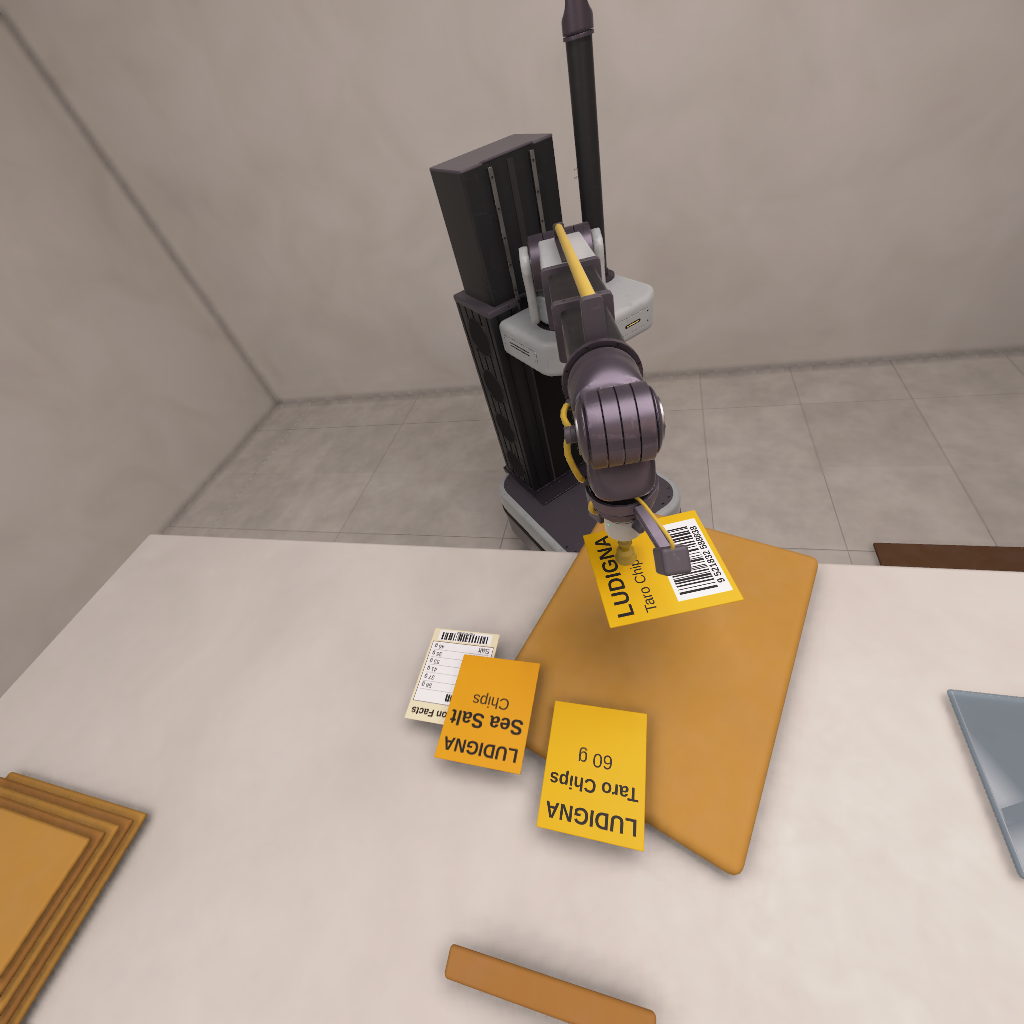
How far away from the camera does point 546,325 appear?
3.571 ft

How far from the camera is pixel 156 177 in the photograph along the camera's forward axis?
7.001ft

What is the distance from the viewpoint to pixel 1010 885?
43.2 cm

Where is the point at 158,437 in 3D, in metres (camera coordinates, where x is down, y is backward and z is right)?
(-0.392, -2.367, -1.859)

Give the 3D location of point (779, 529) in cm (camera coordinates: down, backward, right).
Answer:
(6.2, -159.2, 94.6)

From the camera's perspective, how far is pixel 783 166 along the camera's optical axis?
163.0cm

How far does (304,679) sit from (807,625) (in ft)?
2.57

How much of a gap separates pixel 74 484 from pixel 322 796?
2.27 metres

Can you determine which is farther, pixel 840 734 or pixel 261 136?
pixel 261 136

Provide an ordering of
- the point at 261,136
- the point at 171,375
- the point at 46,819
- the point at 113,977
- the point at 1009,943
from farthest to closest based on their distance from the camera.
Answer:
the point at 171,375 → the point at 261,136 → the point at 46,819 → the point at 113,977 → the point at 1009,943

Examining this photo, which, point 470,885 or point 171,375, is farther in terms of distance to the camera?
point 171,375

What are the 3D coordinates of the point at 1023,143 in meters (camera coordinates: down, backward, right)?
(-1.198, -1.464, 1.663)

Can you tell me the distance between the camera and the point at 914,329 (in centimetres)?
193.6

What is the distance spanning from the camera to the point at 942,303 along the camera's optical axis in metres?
1.84

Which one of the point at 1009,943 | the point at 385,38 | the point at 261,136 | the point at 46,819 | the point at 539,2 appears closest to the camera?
the point at 1009,943

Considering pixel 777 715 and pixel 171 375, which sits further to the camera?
pixel 171 375

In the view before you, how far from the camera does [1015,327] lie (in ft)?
6.08

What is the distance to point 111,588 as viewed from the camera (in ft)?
3.36

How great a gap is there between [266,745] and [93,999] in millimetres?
293

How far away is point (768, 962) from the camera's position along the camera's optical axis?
0.43m

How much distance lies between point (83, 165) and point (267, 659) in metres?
2.68

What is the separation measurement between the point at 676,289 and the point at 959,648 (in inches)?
73.51

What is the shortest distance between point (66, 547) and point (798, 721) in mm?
2752
